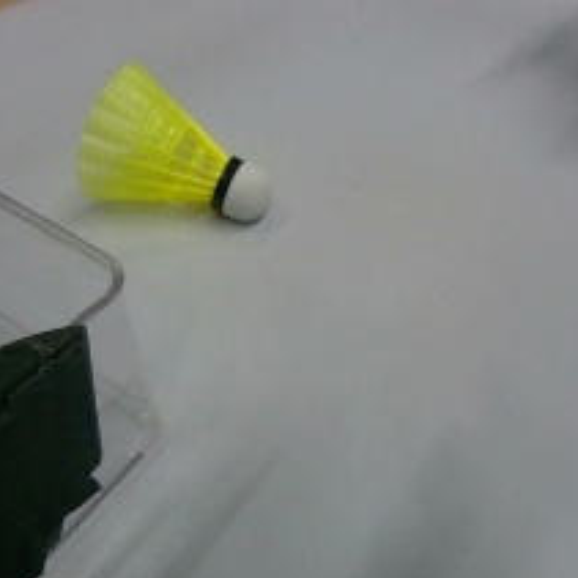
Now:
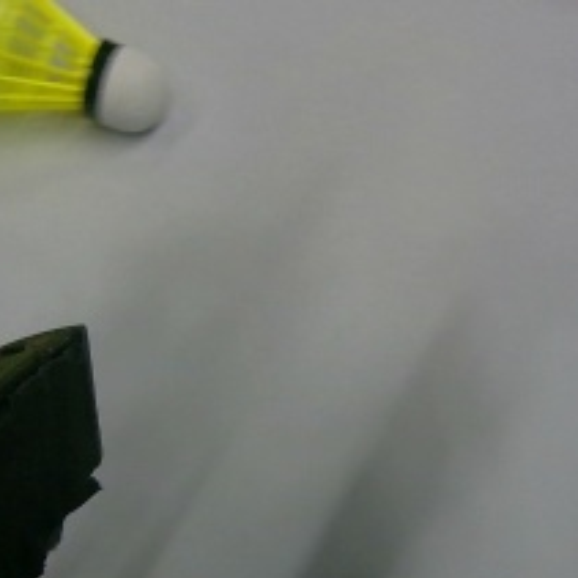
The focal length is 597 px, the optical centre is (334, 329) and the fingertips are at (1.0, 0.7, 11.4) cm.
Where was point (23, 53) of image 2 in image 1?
[183, 156]
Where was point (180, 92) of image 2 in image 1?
[278, 202]
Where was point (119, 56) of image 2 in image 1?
[241, 167]
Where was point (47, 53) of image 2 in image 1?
[198, 158]
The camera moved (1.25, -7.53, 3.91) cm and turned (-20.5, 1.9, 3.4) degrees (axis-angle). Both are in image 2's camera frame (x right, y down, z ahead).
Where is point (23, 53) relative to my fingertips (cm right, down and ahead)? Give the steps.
Match in image 1: (183, 156)
Lens distortion: small
With the camera's turn undone = (183, 156) rotated by (20.5, -1.9, -3.4) degrees = (110, -106)
Parallax in y = -106 - 53 = -159 px
Pixels from centre = -106 - 329 = -435 px
Depth = (focal length · move down - pixels from centre · move ahead) / parallax = (597 · (-7.53) - (-435) · 3.91) / (-159) = (-4495.41 - (-1700.85)) / (-159) = -2794.56 / (-159) = 17.6 cm
Right of the camera = (x - centre x) · depth / focal length = (23 - 334) · 17.6 / 597 = -9.2 cm
Down from the camera = (y - centre y) · depth / focal length = (53 - 329) · 17.6 / 597 = -8.1 cm
Offset = (right, down, depth) - fingertips = (-9.2, -8.1, 17.6) - (1.0, 0.7, 11.4) = (-10.2, -8.8, 6.2) cm
Between the fingers? no
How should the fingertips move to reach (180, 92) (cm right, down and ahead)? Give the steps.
Match in image 1: (278, 202)
Lens distortion: small
With the camera's turn undone = (278, 202) rotated by (20.5, -1.9, -3.4) degrees = (231, -47)
Parallax in y = -47 - 92 = -139 px
Pixels from centre = -47 - 329 = -376 px
Depth = (focal length · move down - pixels from centre · move ahead) / parallax = (597 · (-7.53) - (-376) · 3.91) / (-139) = (-4495.41 - (-1470.16)) / (-139) = -3025.25 / (-139) = 21.8 cm
Right of the camera = (x - centre x) · depth / focal length = (180 - 334) · 21.8 / 597 = -5.6 cm
Down from the camera = (y - centre y) · depth / focal length = (92 - 329) · 21.8 / 597 = -8.7 cm
Offset = (right, down, depth) - fingertips = (-5.6, -8.7, 21.8) - (1.0, 0.7, 11.4) = (-6.6, -9.4, 10.4) cm
Between the fingers? no
